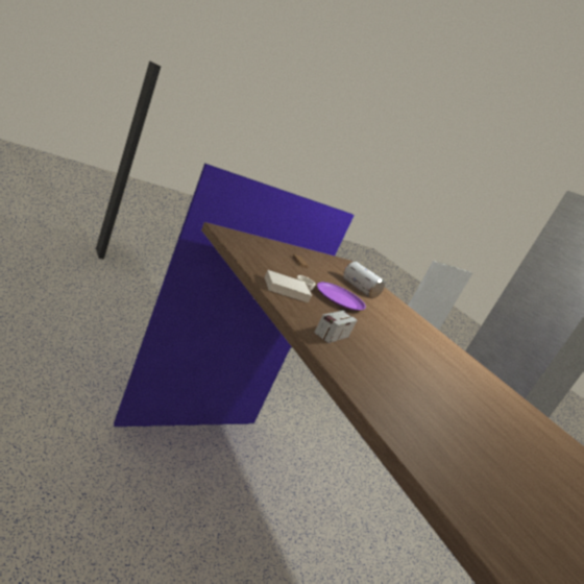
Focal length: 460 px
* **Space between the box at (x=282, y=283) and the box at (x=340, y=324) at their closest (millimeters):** 108mm
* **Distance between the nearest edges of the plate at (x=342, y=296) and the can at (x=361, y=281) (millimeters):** 85mm
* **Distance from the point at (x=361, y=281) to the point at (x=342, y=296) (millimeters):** 138mm
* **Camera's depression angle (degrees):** 19 deg
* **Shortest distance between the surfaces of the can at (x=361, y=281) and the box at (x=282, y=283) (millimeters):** 262mm
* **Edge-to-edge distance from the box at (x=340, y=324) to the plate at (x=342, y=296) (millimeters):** 132mm
